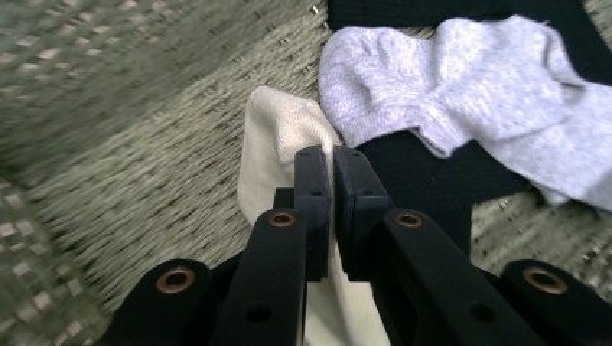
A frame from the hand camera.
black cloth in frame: Yes.
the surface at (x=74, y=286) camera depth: 15cm.
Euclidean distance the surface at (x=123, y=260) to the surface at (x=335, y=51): 16cm.
